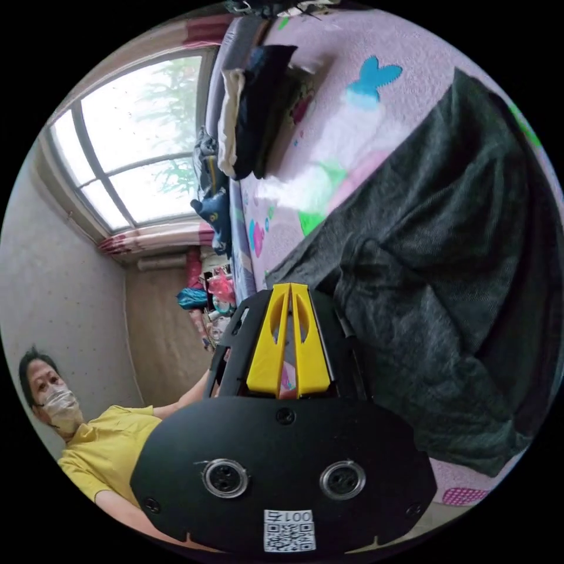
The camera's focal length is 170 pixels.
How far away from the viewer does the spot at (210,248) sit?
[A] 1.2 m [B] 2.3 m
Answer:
[B]
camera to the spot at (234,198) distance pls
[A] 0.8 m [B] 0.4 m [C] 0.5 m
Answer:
[A]
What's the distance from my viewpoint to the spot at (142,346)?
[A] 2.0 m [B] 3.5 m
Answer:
[A]
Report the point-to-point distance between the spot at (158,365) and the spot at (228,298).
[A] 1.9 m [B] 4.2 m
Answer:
[A]
